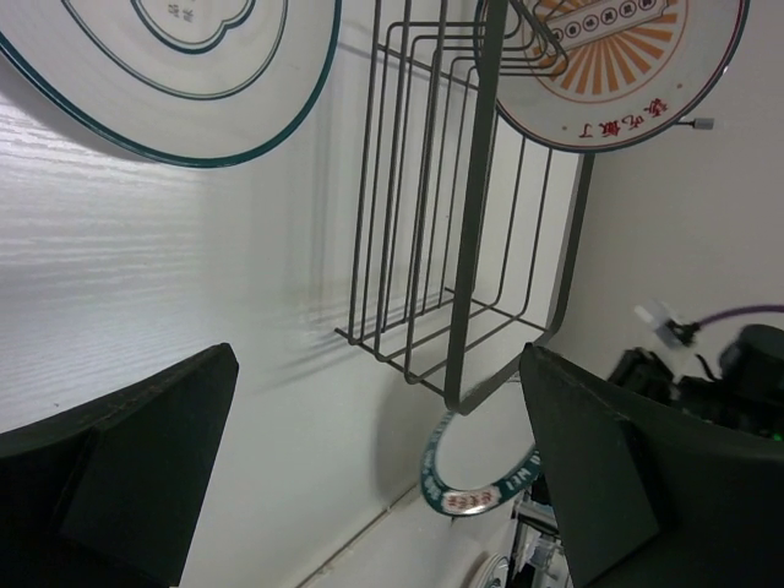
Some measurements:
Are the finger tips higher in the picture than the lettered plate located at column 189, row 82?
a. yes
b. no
b

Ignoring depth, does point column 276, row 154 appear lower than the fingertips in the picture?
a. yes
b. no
b

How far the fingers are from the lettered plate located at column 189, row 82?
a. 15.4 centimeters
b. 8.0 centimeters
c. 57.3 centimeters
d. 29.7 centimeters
a

